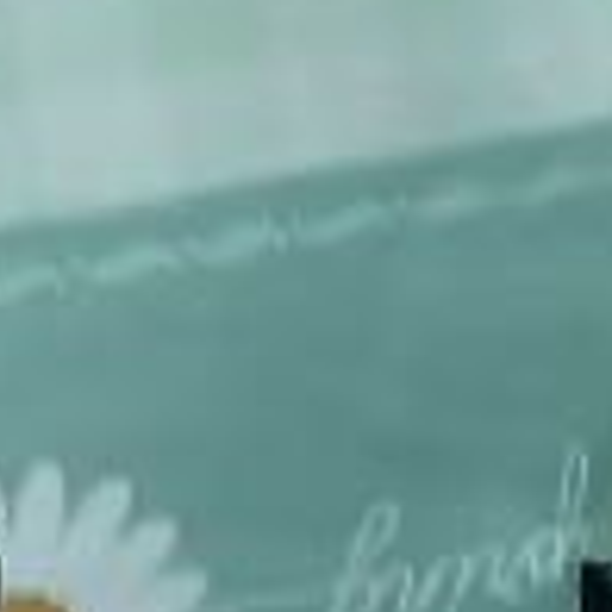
Tell me the distance from the camera to the point at (227,377). No need to be exact.
Answer: ~0.46 meters
How far off is the point at (590,184) from the point at (359,53)? No need to be exact.
Answer: ~0.09 meters
How far does the camera sit from the point at (296,565)? No need to be exact.
Answer: ~0.46 meters
Give me the depth of the point at (477,377). No need to be exact.
Answer: ~0.47 meters
Report the depth value at the point at (359,53). No need to be exact.
Answer: ~0.48 meters
Distance of the point at (227,377) relative to the point at (184,21)? No need to be exact.
Answer: ~0.11 meters
the depth at the point at (590,184)? No need to be exact.
Answer: ~0.49 meters
